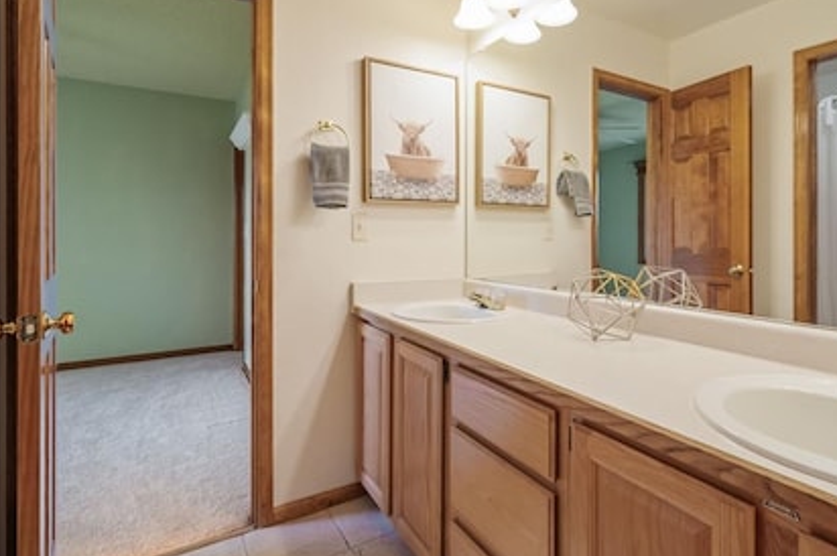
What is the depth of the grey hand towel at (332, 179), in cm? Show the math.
Opposite edges: (329, 144), (328, 209)
Physical size ≈ 25.9 cm
Size in the image = sqrt((329 - 328)^2 + (209 - 144)^2) = 65 px
Focal length ≈ 470 px
Distance = focal length * physical size / size in the image = 470 * 25.9 / 65 = 187.3 cm
